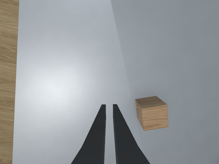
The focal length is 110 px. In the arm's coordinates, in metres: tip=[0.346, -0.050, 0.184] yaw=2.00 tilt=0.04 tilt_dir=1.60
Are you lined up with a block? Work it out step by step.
Block: pixel (151, 113)
Where the gripper would land: (106, 85)
Error right in the picture ≈ 0.080 m
Error up in the picture ≈ -0.042 m
Picture right, in the arm's axes = (cos(yaw), sin(yaw)) = (cos(2.00), sin(2.00)) = (-0.416, 0.909)
Picture up, in the arm's axes = (-sin(yaw), cos(yaw)) = (-0.909, -0.416)
Move = error right × picture right + error up × picture up = 0.080 × (-0.416, 0.909) + (-0.042) × (-0.909, -0.416) = (0.005, 0.090) m
Goal = tip + move = (0.346, -0.050) + (0.005, 0.090) = (0.351, 0.040) m
Length of the move = √(0.005² + 0.090²) = 0.090 m
Lined up (within 0.02 m)? 0.090 ≥ 0.02, so no
